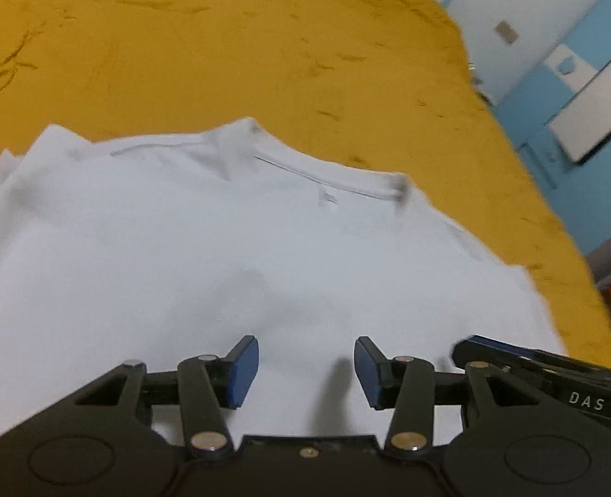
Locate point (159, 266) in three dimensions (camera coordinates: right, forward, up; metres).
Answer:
(-0.073, 0.161, -0.008)

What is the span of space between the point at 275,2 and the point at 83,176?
587 mm

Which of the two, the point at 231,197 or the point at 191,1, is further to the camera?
the point at 191,1

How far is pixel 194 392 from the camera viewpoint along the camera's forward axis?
0.265ft

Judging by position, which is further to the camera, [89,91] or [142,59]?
[142,59]

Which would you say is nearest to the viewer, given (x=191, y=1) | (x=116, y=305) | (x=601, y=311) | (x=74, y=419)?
(x=74, y=419)

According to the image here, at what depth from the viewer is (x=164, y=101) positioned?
0.235 metres

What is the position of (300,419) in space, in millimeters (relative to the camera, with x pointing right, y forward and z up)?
(-3, 146, -79)

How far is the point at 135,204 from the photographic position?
171mm

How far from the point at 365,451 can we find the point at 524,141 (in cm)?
218.6

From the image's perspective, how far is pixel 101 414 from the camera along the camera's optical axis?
63 mm

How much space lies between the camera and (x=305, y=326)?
17.7 centimetres

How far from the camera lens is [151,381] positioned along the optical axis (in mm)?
89

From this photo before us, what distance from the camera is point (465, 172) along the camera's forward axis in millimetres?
446

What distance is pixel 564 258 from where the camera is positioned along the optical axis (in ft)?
1.689

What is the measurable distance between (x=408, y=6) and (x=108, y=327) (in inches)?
56.65

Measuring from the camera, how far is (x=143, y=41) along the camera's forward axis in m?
0.272

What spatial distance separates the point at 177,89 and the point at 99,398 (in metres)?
0.251

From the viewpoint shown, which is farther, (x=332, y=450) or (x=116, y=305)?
(x=116, y=305)

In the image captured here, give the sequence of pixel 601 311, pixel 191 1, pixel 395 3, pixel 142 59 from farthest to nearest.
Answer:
pixel 395 3, pixel 601 311, pixel 191 1, pixel 142 59

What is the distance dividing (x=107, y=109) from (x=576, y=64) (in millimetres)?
2333

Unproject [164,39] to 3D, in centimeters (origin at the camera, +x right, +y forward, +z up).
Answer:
(-14.7, 29.0, 21.9)

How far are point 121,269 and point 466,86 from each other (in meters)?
1.160
